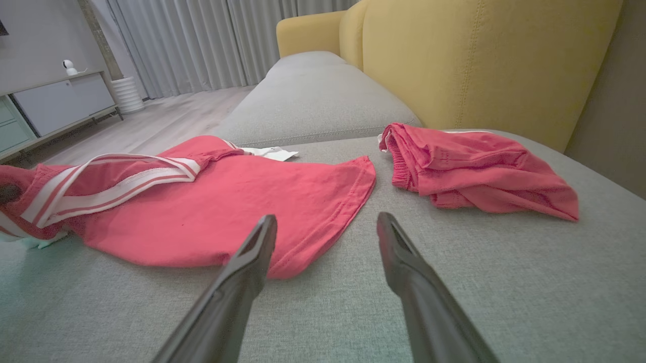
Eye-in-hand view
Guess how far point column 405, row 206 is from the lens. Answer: approx. 240 mm
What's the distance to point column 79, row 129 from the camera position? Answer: approx. 2427 mm
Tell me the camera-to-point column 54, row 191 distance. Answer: approx. 210 mm
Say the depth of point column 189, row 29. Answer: approx. 3065 mm
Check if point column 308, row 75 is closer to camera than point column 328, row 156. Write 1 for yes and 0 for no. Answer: 0
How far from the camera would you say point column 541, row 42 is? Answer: approx. 428 mm
